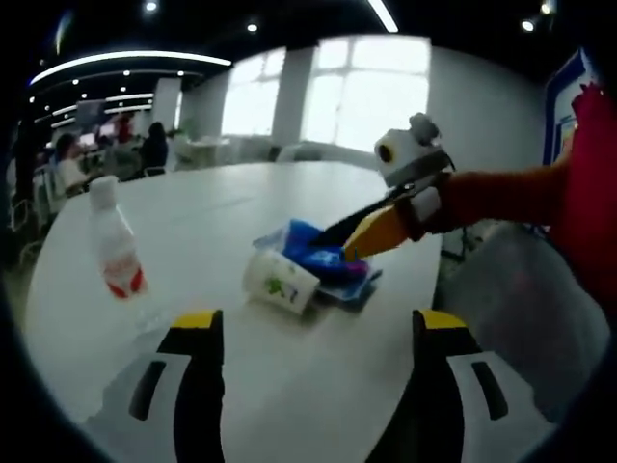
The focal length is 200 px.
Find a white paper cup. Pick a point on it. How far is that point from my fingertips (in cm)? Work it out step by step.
Where the fingertips would meet: pixel (312, 305), depth ~ 12.4 cm
White paper cup: pixel (273, 279), depth ~ 23.0 cm
Ahead = object depth - fingertip depth = 23.0 - 12.4 = 10.6 cm
Right of the fingertips ~ -4.8 cm
Down from the fingertips ~ 1.1 cm
Distance = sqrt(ahead**2 + right**2 + down**2) = sqrt(10.6**2 + (-4.8)**2 + 1.1**2) = 11.7 cm
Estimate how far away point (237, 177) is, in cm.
89.8
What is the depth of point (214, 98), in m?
3.73
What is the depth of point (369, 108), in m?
2.28
